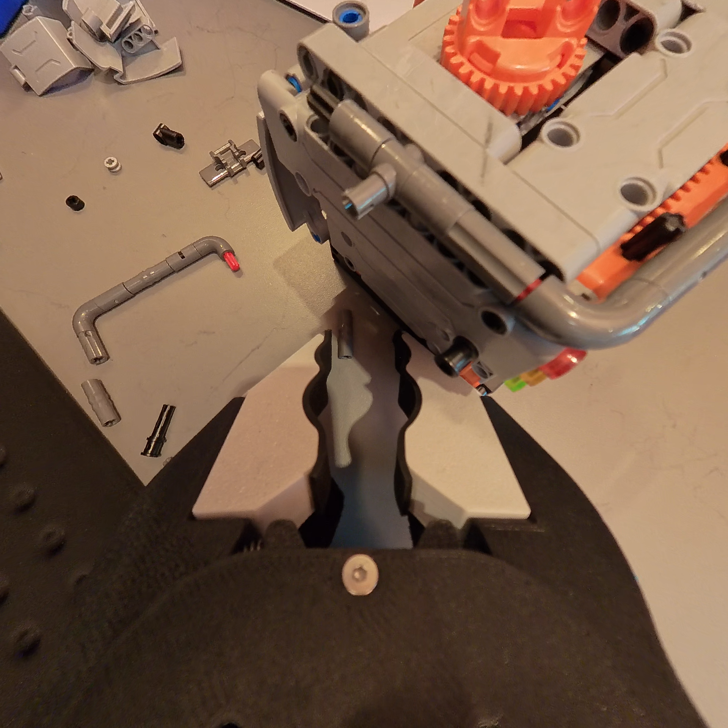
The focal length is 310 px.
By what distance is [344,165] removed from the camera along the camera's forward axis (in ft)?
0.22

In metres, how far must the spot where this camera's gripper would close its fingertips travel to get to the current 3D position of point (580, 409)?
0.11

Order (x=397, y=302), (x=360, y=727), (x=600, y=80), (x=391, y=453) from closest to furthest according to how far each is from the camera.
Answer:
(x=360, y=727), (x=600, y=80), (x=397, y=302), (x=391, y=453)

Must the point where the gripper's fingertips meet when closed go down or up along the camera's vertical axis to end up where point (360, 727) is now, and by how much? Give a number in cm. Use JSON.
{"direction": "down", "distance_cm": 5.8}

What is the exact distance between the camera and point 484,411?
88 millimetres

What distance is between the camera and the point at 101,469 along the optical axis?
132 mm

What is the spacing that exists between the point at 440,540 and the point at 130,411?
0.517 ft

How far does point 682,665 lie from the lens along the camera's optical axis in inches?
4.70

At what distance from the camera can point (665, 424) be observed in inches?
5.59

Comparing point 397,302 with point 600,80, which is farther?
point 397,302

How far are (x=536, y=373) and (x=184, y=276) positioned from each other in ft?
0.57

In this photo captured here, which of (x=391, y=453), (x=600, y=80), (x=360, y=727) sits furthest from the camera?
(x=391, y=453)

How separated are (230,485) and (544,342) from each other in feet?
0.23

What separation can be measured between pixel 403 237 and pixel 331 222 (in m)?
0.04

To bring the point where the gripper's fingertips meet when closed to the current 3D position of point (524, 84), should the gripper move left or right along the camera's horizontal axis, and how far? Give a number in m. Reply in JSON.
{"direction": "right", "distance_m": 0.031}

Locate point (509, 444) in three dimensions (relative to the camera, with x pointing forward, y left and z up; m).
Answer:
(0.078, -0.037, -0.021)

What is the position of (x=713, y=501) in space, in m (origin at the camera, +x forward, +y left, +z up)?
(0.133, -0.153, -0.060)

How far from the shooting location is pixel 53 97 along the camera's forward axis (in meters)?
0.20

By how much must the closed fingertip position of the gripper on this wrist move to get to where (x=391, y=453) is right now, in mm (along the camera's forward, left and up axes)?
(-10, -12, -56)

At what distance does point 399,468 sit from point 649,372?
151 mm

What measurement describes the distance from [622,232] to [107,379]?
20.1 cm

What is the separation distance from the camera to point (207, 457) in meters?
0.07

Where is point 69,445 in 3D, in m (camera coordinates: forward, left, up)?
(0.132, 0.128, -0.035)

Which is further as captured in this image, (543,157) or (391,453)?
(391,453)

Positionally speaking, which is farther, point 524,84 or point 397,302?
point 397,302

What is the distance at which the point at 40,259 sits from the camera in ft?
0.56

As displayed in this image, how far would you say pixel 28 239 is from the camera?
173 millimetres
